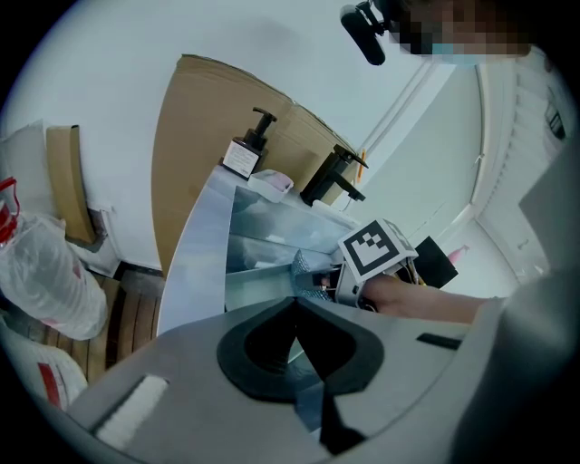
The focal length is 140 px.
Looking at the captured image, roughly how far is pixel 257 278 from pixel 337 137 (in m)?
0.428

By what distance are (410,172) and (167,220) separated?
129.6 cm

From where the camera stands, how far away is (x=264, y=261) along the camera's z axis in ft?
1.058

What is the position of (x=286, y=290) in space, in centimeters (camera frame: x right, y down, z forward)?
(-0.9, 13.2, 28.9)

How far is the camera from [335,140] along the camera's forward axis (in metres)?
0.347

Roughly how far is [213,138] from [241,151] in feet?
0.430

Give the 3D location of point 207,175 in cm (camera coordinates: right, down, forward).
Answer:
(-23.2, -15.6, 33.2)

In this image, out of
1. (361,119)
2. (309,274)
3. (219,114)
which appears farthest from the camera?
(361,119)

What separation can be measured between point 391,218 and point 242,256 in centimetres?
119.6

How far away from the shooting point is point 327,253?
0.496m

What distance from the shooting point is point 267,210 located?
300mm

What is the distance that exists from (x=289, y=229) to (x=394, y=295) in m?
0.275

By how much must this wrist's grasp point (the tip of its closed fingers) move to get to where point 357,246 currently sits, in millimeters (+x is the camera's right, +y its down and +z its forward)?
(74, -34, 49)

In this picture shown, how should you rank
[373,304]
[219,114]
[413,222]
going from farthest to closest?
[413,222], [219,114], [373,304]

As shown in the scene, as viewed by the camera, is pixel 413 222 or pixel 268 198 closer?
pixel 268 198

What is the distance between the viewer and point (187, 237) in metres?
0.118

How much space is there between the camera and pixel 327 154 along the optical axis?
0.371m

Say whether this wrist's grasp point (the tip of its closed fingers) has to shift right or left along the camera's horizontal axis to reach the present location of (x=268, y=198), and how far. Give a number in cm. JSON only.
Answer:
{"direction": "left", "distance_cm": 5.2}

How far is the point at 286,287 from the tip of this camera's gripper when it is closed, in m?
0.199

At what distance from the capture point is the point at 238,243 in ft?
1.038

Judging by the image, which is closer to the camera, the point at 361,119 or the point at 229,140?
the point at 229,140

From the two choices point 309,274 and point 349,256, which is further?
point 309,274

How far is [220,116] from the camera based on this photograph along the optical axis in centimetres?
24.5

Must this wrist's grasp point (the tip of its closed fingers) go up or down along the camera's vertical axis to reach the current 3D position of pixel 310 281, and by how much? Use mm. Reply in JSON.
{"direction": "down", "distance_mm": 29}

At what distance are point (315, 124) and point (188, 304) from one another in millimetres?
432

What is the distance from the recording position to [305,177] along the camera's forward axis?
0.407 meters

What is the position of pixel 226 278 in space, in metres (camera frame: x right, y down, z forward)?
(-0.107, 0.078, 0.206)
